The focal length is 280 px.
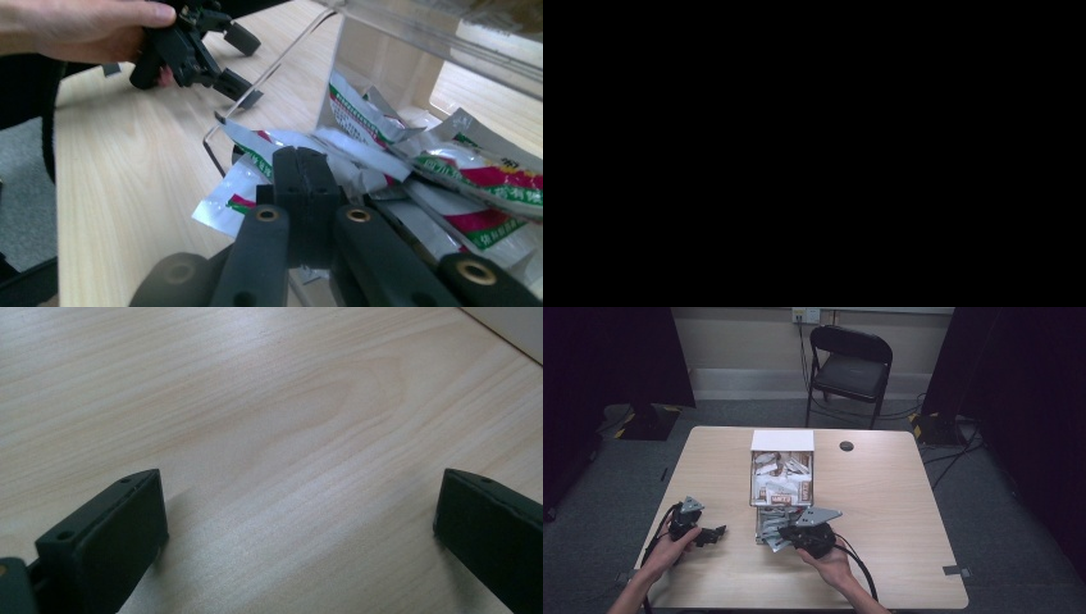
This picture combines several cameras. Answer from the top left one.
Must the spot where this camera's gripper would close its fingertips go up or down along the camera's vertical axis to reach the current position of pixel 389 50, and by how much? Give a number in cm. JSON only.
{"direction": "up", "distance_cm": 7.7}

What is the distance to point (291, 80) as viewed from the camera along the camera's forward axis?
32.2 centimetres

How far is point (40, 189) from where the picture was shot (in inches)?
45.33

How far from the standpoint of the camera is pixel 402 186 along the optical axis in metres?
0.129

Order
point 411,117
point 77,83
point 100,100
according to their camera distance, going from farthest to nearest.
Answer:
point 77,83
point 100,100
point 411,117

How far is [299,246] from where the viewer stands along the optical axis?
82 millimetres

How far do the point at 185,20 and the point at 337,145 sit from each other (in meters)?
0.192

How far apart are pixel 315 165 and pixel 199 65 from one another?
7.53 inches

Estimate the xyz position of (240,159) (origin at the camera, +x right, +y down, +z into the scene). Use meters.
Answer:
(-0.013, 0.003, 0.118)

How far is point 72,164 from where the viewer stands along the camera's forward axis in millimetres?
253

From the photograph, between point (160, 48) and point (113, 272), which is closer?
point (113, 272)

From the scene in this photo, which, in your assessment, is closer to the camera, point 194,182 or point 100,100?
point 194,182

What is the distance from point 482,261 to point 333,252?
34mm

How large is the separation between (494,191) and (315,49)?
30.2 cm

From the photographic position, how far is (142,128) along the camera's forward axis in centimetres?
27.8

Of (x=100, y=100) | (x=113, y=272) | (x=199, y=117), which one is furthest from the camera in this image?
(x=100, y=100)

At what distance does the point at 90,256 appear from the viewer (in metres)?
0.190

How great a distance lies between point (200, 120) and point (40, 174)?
1.330 m

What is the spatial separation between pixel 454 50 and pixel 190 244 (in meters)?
0.179

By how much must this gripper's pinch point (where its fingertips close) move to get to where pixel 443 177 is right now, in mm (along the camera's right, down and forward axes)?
(64, 4, 4)

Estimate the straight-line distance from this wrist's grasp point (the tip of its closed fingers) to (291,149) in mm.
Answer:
13

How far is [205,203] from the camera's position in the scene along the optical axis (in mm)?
113

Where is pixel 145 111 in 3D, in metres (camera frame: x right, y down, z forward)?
(-0.134, -0.046, 0.297)

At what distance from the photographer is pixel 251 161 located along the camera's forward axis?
119mm

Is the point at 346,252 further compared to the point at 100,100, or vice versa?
the point at 100,100

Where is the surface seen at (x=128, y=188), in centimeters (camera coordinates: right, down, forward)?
(-11.6, 2.9, 22.7)

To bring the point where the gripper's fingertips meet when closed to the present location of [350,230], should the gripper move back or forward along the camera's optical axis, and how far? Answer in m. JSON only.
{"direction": "back", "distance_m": 0.047}
